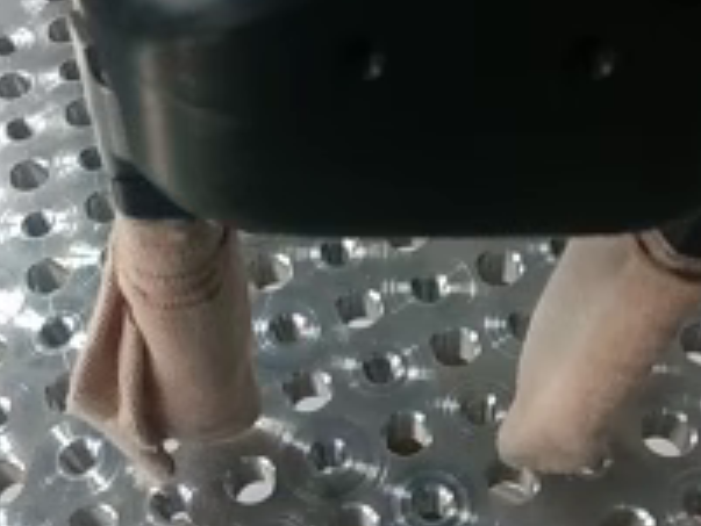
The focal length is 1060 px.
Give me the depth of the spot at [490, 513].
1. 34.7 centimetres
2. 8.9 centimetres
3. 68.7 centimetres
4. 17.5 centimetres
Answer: 4
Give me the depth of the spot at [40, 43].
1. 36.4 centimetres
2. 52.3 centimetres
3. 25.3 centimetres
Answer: 3
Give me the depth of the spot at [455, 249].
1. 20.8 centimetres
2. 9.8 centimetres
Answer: 1
